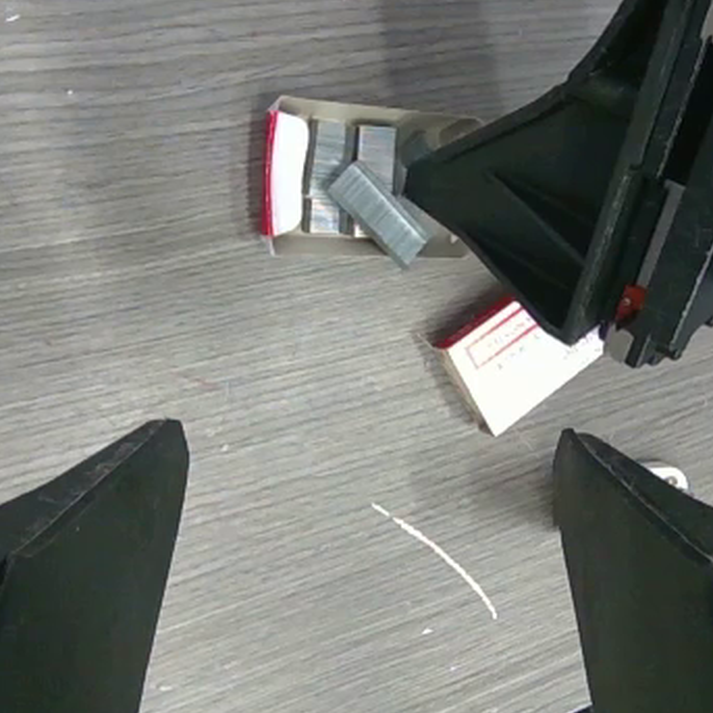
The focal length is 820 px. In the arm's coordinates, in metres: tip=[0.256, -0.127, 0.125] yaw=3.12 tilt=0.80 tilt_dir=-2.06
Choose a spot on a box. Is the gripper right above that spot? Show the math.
Box: at (506, 364)
Spot straight below the gripper: (215, 337)
Gap right in the picture: about 0.095 m
Gap up in the picture: about -0.014 m
Picture right, in the arm's axes = (cos(yaw), sin(yaw)) = (cos(3.12), sin(3.12)) = (-1.000, 0.022)
Picture up, in the arm's axes = (-sin(yaw), cos(yaw)) = (-0.022, -1.000)
Move = gap right * picture right + gap up * picture up = 0.095 * (-1.000, 0.022) + (-0.014) * (-0.022, -1.000) = (-0.095, 0.016) m
Goal = tip + move = (0.256, -0.127) + (-0.095, 0.016) = (0.161, -0.111) m
Distance to move = sqrt((-0.095)^2 + 0.016^2) = 0.096 m
Lined up (within 0.02 m)? 0.096 >= 0.02, so no
